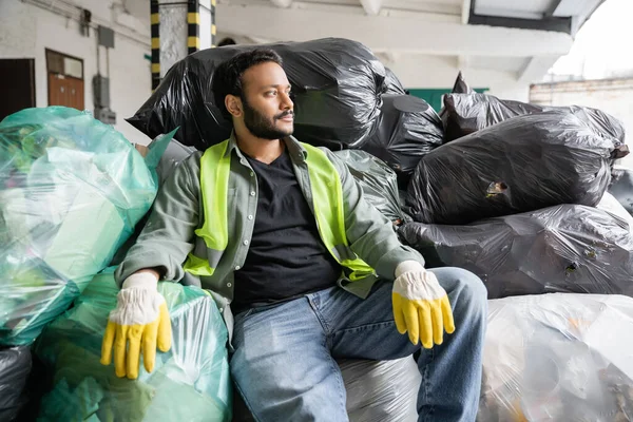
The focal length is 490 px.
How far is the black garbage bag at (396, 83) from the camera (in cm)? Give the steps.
Edges: (387, 66), (387, 93)
Actual size ≈ 15.0 cm
Size in the image = 93 − 66 = 27 px
Depth = focal length × actual size ÷ size in the image = 490 × 15.0 ÷ 27 = 272.2 cm
